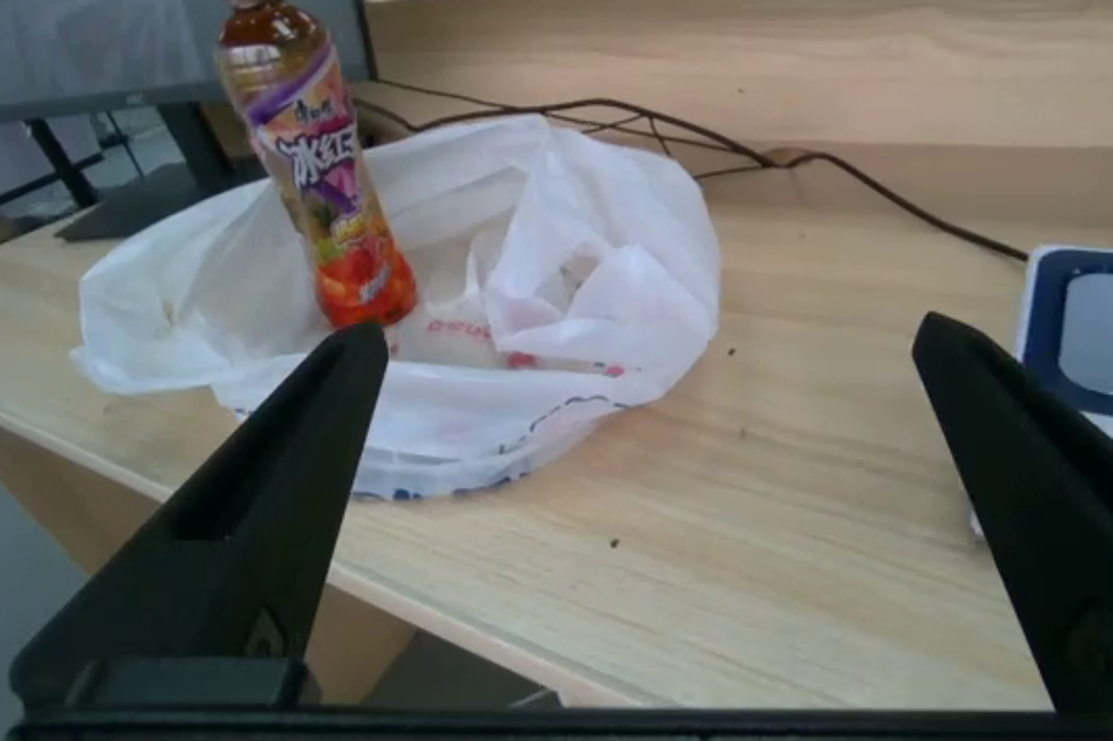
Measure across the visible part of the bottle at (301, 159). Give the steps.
Physical span ≈ 5.1 cm
Edges: (269, 172), (355, 138)
Apparent span = √((355 - 269)² + (172 - 138)²) = 92 px
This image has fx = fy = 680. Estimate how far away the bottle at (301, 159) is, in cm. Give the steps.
Distance from the camera = focal length × physical span / apparent span = 680 × 5.1 / 92 = 37.7 cm
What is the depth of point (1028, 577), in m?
0.09
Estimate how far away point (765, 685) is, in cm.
23.0
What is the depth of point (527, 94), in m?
0.69
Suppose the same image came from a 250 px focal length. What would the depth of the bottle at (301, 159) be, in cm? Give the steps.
Distance from the camera = focal length × physical span / apparent span = 250 × 5.1 / 92 = 13.9 cm
